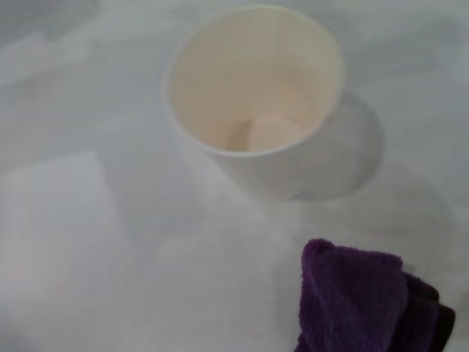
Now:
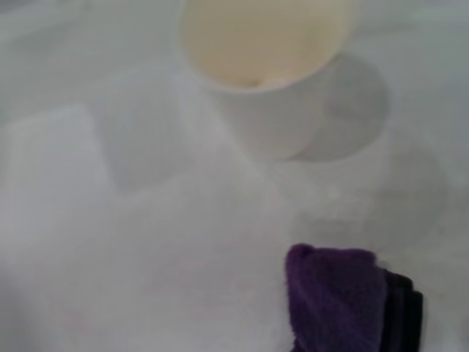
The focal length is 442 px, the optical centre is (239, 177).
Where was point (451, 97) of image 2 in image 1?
out of view
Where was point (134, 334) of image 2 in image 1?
out of view
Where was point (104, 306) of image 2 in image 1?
out of view
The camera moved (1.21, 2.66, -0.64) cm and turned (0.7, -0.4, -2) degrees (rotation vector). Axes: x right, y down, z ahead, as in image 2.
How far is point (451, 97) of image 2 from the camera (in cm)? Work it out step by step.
Match in image 1: out of view, so can't triangulate
Depth by eye ≈ 23.6 cm
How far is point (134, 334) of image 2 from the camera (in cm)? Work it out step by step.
Match in image 1: out of view, so can't triangulate
Depth by eye ≈ 21.3 cm
